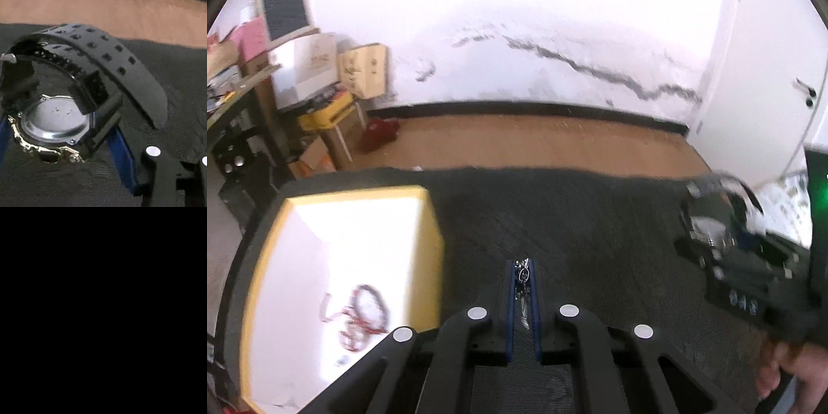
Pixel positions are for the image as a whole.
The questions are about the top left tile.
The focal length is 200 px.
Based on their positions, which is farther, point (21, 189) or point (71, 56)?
point (21, 189)

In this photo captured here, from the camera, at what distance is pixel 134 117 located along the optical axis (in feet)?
0.97

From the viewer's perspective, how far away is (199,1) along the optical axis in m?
1.36

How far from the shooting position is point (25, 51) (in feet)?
0.28

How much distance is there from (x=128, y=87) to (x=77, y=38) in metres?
0.03

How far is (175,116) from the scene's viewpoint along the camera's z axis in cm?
30.5

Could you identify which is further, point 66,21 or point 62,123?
point 66,21

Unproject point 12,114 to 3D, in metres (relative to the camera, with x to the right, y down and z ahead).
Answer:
(-0.051, 0.008, 0.105)

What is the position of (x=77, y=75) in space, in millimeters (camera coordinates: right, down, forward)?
(-11, -11, 80)

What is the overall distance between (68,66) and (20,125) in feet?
0.16

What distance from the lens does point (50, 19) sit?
3.447 feet

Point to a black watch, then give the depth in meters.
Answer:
(53, 117), 0.107 meters

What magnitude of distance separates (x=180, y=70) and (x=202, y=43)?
94.6cm

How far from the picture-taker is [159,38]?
107.4 centimetres

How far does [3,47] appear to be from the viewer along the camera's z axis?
0.33m

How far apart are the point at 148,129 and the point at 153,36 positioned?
0.92 m

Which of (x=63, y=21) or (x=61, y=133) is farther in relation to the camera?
(x=63, y=21)

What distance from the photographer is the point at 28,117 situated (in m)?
0.11
